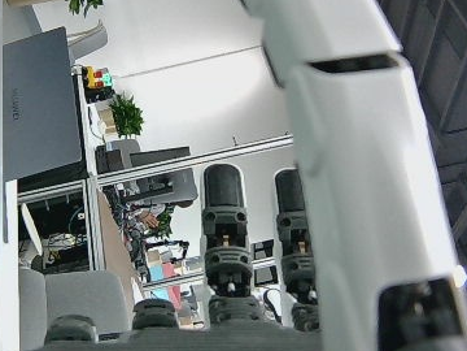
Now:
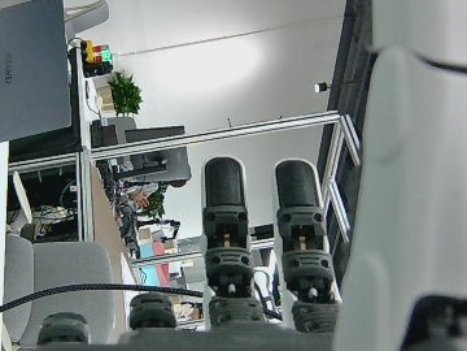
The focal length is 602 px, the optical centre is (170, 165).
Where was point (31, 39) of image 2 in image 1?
[37, 74]
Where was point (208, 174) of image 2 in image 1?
moved
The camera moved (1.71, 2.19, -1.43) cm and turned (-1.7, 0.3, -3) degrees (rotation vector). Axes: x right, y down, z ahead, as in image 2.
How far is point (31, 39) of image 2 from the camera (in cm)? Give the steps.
Same point in image 1: (37, 74)
Lens distortion: small
With the camera's turn undone = (37, 74) rotated by (1.7, -0.3, 3) degrees = (38, 49)
Parallax in y = 49 - 39 = 10 px
Pixels from centre = 49 - 165 = -116 px
Depth = (focal length * move down - pixels from centre * move ahead) / parallax = (602 * 2.19 - (-116) * (-1.43)) / 10 = (1318.38 - 165.88) / 10 = 1152.5 / 10 = 115.2 cm
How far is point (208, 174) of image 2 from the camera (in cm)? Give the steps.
Same point in image 1: it moved, so can't triangulate
Depth: about 29.7 cm
